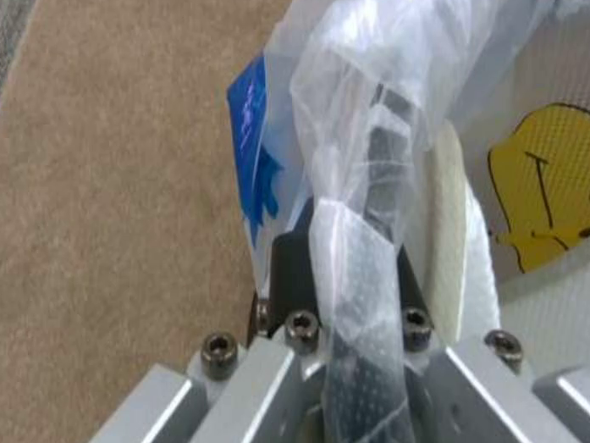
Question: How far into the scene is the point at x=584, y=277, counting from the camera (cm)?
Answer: 21.4 cm.

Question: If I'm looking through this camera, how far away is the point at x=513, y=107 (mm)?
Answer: 204 mm.

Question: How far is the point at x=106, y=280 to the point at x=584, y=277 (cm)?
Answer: 38.2 cm or so.

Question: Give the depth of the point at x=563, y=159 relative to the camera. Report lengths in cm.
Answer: Estimated at 20.8 cm.

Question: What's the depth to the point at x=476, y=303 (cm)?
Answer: 12.5 cm from the camera.

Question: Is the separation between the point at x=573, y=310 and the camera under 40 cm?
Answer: yes

